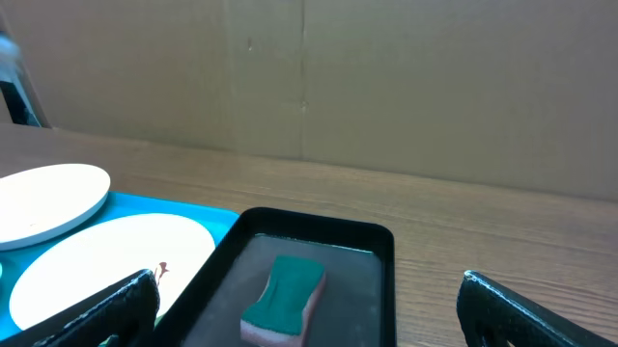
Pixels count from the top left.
Question: From the camera's view, to reach the sponge, which way must the plate @ (161,242) travel horizontally? Return JSON.
Answer: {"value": "right"}

Question: To end up at the black tray @ (351,245), should the plate @ (161,242) be nudged left or right? Return JSON.
Answer: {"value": "right"}

Question: The black tray @ (351,245) won't move. To reach it, does the sponge go up or down in the image? Return JSON.
Answer: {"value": "up"}

Question: The sponge is fixed. To meet it, should the black tray @ (351,245) go farther from the camera or closer to the camera? Reply with one of those two words. Return JSON.
Answer: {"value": "closer"}

Question: Looking at the frame, which way is the plate @ (161,242) from the sponge, up or down? Return JSON.
Answer: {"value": "up"}

Question: Is the gripper's fingertip position short of the plate @ (161,242) after moving 10 cm forward? Return JSON.
Answer: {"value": true}

